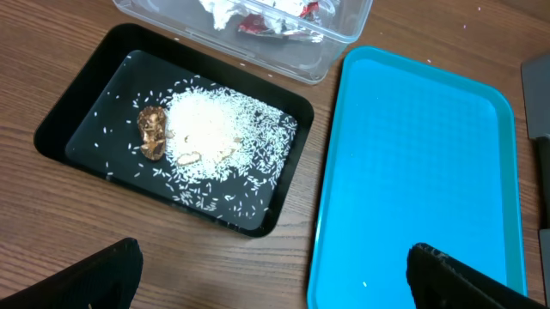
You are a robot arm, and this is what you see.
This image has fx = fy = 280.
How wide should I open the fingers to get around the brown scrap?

2.8 centimetres

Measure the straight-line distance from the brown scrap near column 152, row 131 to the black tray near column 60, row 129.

9.7 centimetres

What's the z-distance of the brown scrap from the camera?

32.3 centimetres

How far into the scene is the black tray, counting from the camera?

30.6 centimetres

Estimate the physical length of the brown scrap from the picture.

6.4 centimetres

